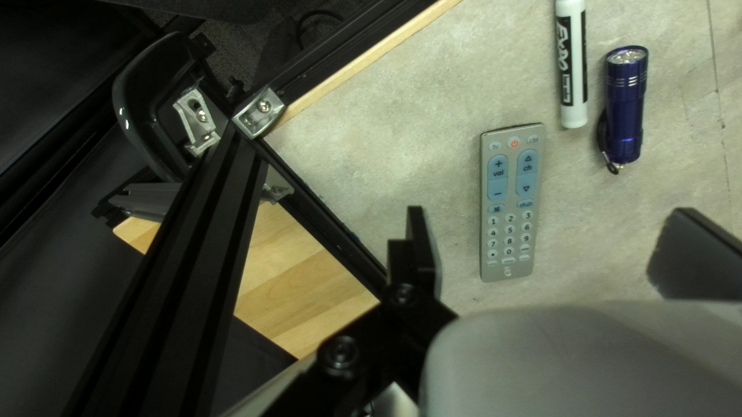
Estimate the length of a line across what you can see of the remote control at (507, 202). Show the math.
Real size ≈ 4.8 cm
Edge pixels: (481, 202), (538, 202)
Apparent size = 538 - 481 = 57 px
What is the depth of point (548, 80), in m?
0.301
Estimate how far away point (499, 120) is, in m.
0.316
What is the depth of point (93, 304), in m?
0.565
